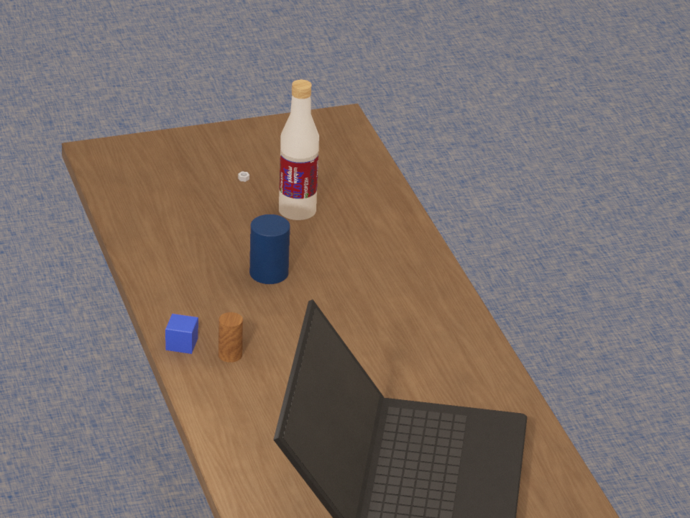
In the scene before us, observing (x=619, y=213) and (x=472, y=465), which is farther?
(x=619, y=213)

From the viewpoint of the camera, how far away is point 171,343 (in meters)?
3.427

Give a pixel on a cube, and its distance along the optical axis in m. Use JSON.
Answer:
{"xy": [182, 333], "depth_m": 3.413}

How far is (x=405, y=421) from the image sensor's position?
330.2 cm

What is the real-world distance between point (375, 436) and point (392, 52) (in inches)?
97.52

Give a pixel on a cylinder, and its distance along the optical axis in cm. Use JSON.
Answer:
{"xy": [269, 249], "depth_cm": 354.7}

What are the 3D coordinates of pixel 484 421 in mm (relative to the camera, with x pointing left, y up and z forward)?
(-197, -228, 3311)

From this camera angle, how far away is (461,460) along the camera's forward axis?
10.625 ft

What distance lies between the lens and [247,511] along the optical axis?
3.149 metres

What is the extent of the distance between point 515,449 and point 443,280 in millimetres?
426

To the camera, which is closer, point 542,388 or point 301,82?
point 301,82

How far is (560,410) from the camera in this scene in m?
4.520

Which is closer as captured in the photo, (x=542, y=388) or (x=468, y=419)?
(x=468, y=419)

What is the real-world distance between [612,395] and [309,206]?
3.526ft

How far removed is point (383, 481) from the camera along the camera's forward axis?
3.192 metres

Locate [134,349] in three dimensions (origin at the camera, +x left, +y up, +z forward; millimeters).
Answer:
(415, -177, 4625)

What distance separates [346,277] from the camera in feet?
11.840

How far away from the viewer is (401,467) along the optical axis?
10.561 feet

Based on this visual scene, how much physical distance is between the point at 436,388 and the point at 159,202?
0.630m
